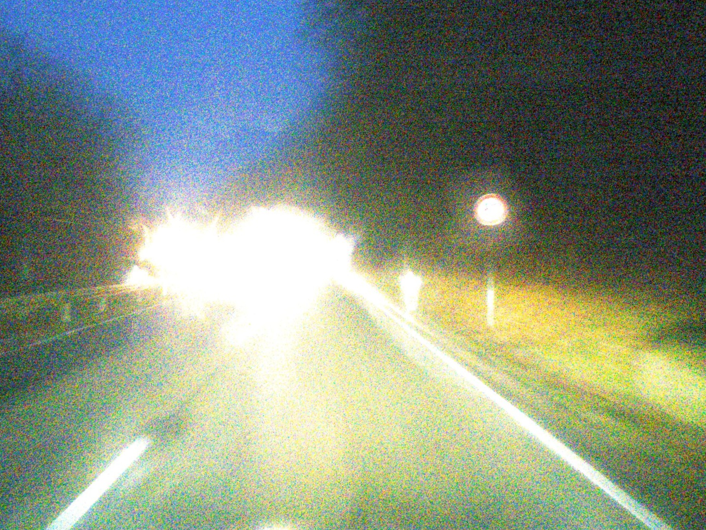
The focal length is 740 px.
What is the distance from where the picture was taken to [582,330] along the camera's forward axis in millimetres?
10715

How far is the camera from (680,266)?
35.4ft

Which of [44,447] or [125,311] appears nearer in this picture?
[44,447]

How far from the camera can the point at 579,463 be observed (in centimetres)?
571

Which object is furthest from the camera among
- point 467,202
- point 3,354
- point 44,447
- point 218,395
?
point 467,202

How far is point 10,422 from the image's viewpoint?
268 inches

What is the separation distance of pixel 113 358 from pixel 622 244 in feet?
31.9

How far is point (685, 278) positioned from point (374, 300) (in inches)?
671

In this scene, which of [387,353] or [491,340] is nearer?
[387,353]

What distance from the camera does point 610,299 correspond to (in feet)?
38.2

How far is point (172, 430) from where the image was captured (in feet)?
21.3

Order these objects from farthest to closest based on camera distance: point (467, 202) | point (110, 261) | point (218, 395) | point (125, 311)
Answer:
1. point (110, 261)
2. point (125, 311)
3. point (467, 202)
4. point (218, 395)

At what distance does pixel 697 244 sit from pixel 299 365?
650cm

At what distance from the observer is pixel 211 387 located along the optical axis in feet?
28.2

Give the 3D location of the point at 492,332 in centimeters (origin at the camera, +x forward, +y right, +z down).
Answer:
(1459, 274, 126)

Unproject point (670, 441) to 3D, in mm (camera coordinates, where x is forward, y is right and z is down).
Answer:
(5714, 2420, 1281)

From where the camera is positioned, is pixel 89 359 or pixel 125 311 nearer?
pixel 89 359

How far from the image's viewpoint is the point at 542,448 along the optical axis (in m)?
6.27

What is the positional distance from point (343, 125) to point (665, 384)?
136 feet

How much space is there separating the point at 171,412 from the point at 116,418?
543 mm

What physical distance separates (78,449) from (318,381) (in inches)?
146

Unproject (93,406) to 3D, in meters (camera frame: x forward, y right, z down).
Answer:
(7.48, -2.63, 1.36)

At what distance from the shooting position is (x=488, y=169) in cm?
1483
